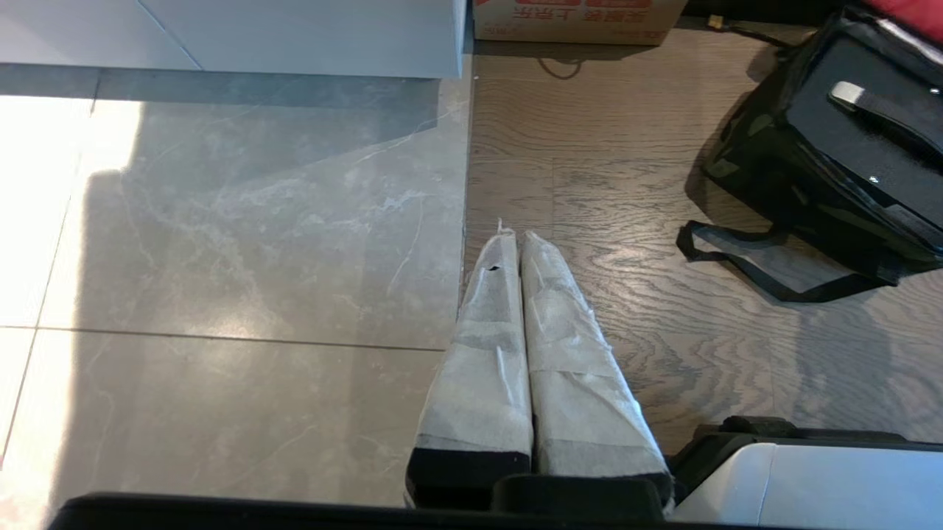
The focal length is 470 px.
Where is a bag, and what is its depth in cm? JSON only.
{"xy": [826, 155], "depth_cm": 55.0}
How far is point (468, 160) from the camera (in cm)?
71.5
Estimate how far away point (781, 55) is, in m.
0.749
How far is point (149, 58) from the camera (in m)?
0.610
